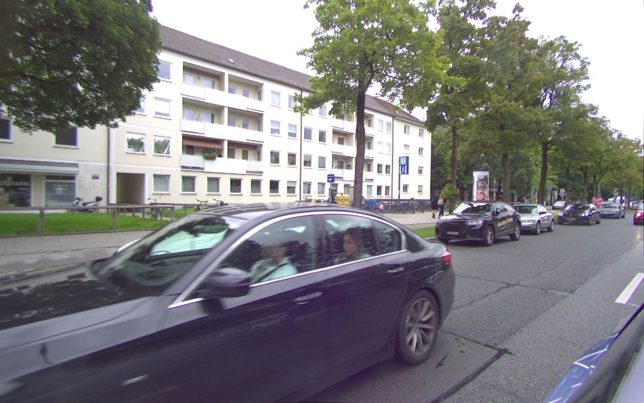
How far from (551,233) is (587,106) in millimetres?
11249

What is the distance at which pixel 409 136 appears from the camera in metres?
50.5

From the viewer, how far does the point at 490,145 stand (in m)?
20.1

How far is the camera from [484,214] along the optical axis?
11.6 metres

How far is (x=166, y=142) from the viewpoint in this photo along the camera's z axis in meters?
26.8

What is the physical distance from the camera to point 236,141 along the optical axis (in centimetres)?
3195

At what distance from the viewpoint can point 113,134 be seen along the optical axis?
24.4 m

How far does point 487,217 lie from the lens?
11294mm

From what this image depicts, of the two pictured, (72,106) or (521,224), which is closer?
(72,106)

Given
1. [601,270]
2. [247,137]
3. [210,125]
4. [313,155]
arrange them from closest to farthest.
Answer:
[601,270] < [210,125] < [247,137] < [313,155]

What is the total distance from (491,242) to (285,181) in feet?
83.6

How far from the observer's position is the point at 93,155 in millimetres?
23540

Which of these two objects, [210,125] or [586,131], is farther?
[210,125]

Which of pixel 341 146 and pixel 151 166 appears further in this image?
pixel 341 146

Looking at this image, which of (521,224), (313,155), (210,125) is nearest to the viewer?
(521,224)

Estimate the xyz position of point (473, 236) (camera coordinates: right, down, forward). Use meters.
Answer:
(5.21, 1.24, 11.12)

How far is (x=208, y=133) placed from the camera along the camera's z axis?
29.0m

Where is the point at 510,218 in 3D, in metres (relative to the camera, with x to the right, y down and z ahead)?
(7.24, 0.74, 12.52)

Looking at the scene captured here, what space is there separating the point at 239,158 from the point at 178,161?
6.56 m

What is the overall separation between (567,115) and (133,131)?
31.7 meters

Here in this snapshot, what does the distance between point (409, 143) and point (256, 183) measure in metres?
27.0

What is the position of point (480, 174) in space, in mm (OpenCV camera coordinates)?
(15381, -2095, 31466)

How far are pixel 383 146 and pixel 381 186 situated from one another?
542 cm
